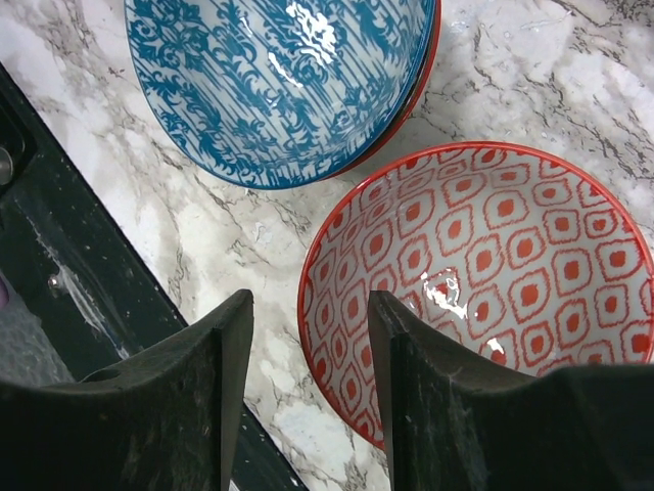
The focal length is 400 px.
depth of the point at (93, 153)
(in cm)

It's about 28.7 cm away.

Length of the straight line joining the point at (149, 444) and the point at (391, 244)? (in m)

Approximately 0.128 m.

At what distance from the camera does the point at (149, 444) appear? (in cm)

That's 6.1 cm.

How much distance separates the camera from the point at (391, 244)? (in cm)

Depth: 17.2 cm.

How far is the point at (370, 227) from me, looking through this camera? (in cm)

About 16.3 cm from the camera.

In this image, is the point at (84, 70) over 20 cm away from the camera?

yep

